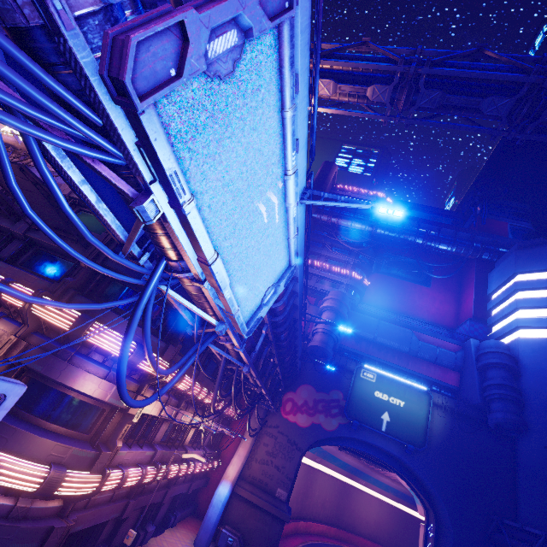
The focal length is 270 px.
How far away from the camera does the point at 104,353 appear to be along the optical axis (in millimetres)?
11266

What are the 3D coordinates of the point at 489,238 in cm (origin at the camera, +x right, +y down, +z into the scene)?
(3368, -554, 4269)

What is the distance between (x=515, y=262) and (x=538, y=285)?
165 inches

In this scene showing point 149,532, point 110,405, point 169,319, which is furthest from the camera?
point 149,532

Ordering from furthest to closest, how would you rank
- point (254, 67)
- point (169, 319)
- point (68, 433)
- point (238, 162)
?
point (169, 319) → point (68, 433) → point (238, 162) → point (254, 67)

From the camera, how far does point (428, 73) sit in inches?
483

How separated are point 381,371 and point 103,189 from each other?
29433mm

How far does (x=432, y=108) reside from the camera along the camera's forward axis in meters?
12.9

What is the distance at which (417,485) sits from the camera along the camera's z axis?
26.1 m

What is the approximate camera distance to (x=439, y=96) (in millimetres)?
12438

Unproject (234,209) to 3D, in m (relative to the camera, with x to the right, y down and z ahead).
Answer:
(-0.73, -1.20, 5.16)

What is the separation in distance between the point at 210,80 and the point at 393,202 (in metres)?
62.0

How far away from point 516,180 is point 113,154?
7773cm

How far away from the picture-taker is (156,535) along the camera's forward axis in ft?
62.6

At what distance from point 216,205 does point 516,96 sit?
47.3ft

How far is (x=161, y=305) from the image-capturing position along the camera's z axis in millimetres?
13312

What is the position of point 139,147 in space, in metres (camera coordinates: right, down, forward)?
(-1.68, -1.58, 3.43)

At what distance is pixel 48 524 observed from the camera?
381 inches

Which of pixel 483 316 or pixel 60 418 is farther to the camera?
pixel 483 316

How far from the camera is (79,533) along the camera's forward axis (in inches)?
460

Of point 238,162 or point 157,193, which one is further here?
point 238,162

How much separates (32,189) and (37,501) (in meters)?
11.7

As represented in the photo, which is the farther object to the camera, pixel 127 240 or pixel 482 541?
pixel 482 541
